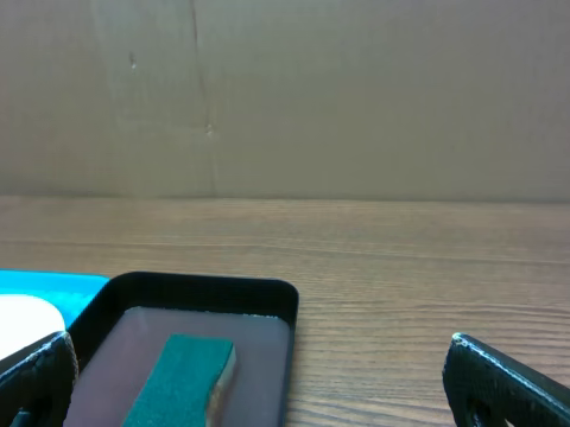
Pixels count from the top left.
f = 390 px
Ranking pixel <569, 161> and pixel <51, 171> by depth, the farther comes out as pixel <51, 171>.
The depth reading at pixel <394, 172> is 0.60 m.
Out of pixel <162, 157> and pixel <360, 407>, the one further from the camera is pixel <162, 157>.
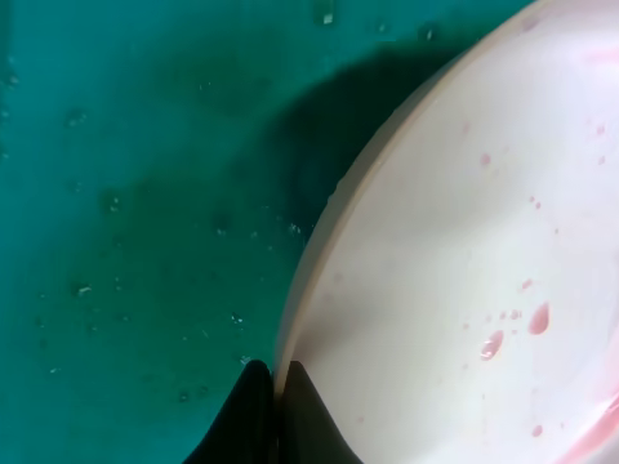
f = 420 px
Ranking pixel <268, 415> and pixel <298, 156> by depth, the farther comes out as pixel <298, 156>.
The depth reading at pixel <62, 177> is 0.16 m.
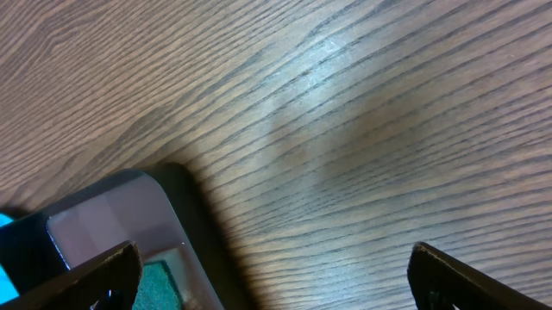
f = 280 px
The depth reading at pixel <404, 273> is 0.20 m.
